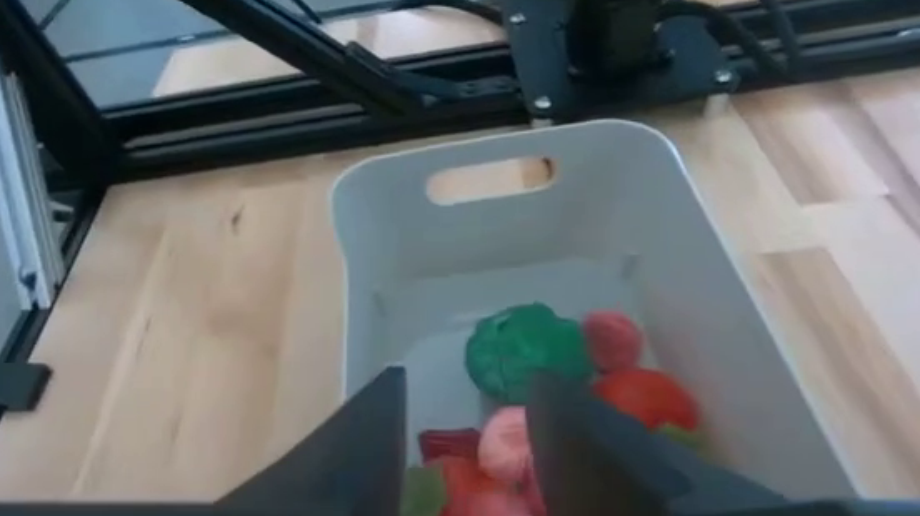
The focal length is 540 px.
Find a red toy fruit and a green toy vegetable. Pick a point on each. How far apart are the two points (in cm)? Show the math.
Red toy fruit: pixel (639, 390), depth ≈ 19.9 cm
Green toy vegetable: pixel (524, 343), depth ≈ 20.2 cm
Gap across the image ≈ 4.5 cm
Depth gap = 20.2 - 19.9 = 0.3 cm
Distance = sqrt(gap across the image^2 + depth gap^2) = sqrt(4.5^2 + 0.3^2) = 4.5 cm
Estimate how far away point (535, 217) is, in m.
0.260
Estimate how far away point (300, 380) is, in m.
0.267
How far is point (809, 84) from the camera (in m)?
0.340
